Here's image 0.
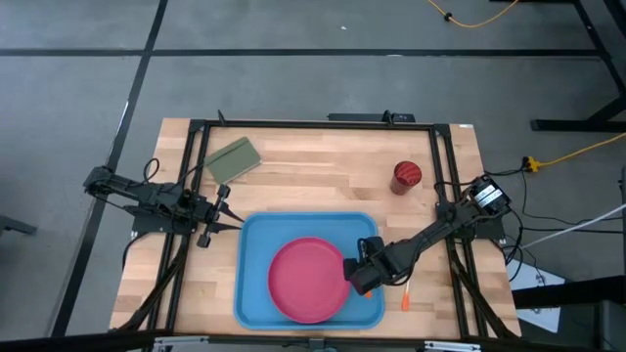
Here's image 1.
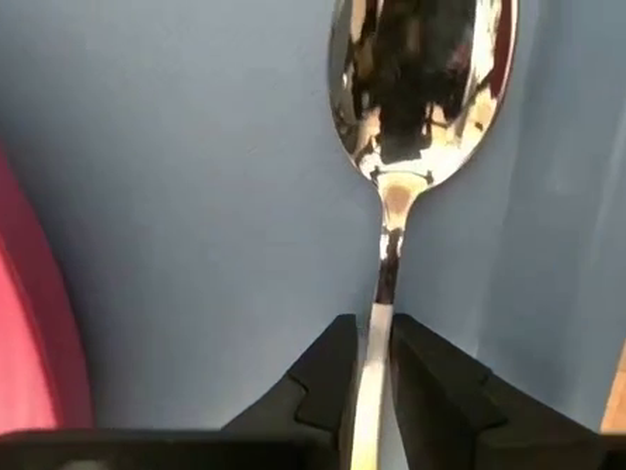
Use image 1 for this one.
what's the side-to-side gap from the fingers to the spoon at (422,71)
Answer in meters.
Close to 0.006 meters to the right.
